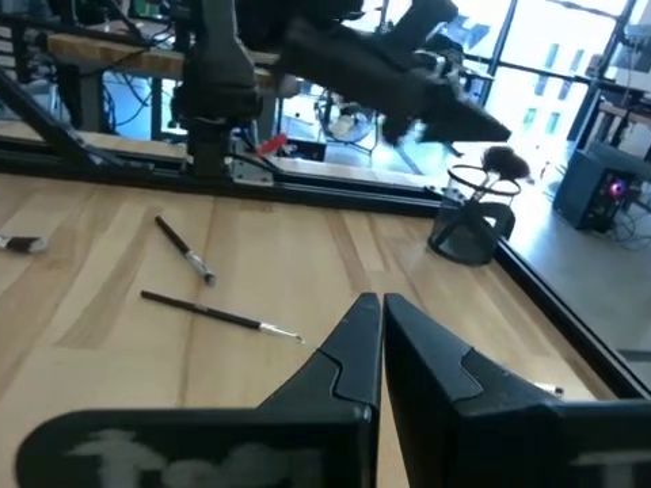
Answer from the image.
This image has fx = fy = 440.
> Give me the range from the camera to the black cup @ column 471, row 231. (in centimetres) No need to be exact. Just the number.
52
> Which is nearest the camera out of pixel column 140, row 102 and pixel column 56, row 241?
pixel column 56, row 241
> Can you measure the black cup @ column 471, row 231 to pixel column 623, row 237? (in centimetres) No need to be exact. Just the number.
325
